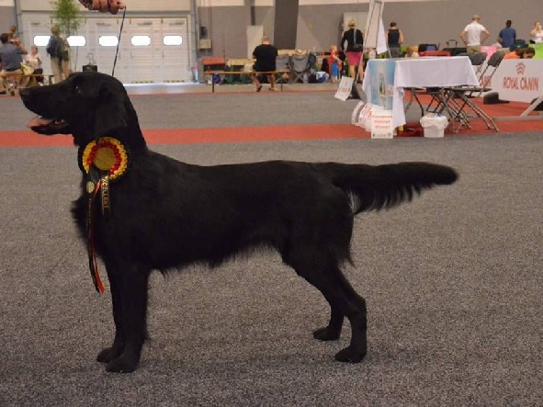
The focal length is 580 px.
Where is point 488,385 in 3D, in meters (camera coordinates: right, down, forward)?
(0.67, 0.56, 1.81)

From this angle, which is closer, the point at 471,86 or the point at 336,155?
the point at 336,155

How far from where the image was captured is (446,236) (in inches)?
134

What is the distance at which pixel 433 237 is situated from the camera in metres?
3.40

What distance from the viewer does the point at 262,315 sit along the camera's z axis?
238cm

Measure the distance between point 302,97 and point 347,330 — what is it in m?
12.4

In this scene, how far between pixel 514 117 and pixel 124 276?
7943mm

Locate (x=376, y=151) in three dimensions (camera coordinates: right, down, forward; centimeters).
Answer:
(114, -57, 637)

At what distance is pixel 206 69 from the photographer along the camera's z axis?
22467 millimetres

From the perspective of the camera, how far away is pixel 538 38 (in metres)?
16.7

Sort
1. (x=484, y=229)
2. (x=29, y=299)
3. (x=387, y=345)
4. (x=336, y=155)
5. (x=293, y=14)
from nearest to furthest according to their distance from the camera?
(x=387, y=345)
(x=29, y=299)
(x=484, y=229)
(x=336, y=155)
(x=293, y=14)

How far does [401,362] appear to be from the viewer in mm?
1982

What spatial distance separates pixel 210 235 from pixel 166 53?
944 inches

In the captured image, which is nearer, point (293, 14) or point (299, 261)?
point (299, 261)

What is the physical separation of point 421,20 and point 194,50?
939 centimetres

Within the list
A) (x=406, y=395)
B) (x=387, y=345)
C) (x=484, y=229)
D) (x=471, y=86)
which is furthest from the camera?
(x=471, y=86)

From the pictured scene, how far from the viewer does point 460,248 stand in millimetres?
3204

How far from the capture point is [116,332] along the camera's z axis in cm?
206

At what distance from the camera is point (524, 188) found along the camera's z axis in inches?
178

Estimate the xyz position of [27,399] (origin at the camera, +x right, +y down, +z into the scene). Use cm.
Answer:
(-74, 59, 175)

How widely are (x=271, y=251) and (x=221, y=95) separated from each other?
14.4m

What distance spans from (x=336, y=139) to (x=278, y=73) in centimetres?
1239
